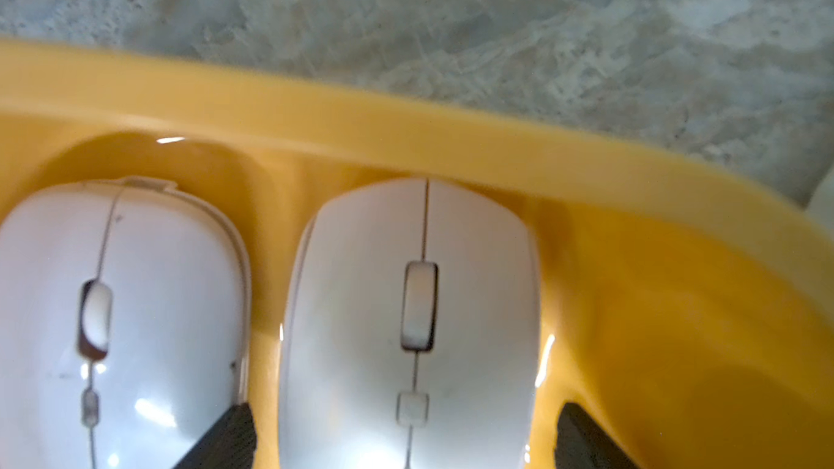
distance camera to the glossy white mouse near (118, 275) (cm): 8.7
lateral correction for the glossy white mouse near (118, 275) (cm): left: 6.0
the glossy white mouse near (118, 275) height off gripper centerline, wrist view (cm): up: 3.3
